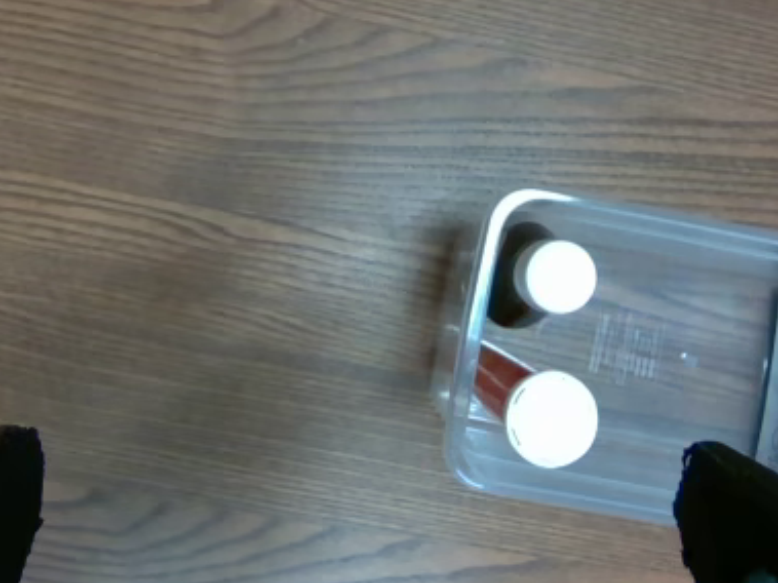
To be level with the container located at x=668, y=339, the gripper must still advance 25.3 centimeters.
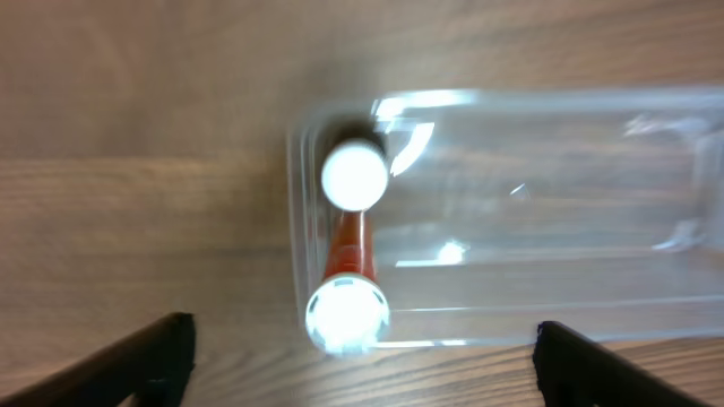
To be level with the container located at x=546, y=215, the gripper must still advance 18.5 centimeters.
